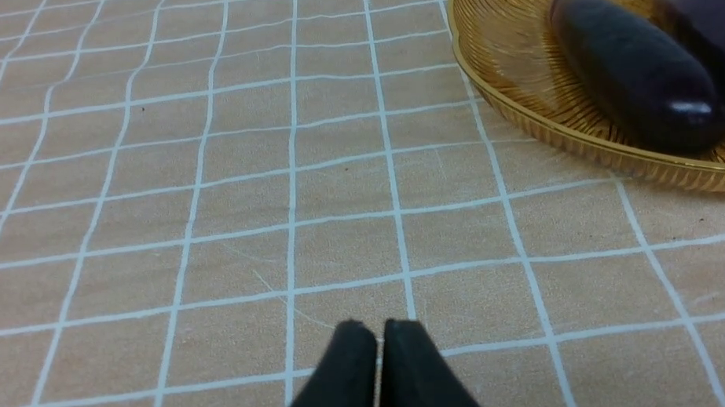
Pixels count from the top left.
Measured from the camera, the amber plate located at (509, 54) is 39.2 centimetres away.
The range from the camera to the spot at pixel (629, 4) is 41.2 centimetres.
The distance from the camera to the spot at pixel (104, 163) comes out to 37.4 centimetres.
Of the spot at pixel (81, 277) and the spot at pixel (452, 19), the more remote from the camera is the spot at pixel (452, 19).
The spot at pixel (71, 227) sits 33.9 centimetres from the camera.
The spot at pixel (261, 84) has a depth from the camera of 41.3 centimetres.
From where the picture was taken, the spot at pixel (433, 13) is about 45.2 centimetres away.
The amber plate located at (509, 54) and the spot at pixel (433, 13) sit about 8.0 centimetres from each other.
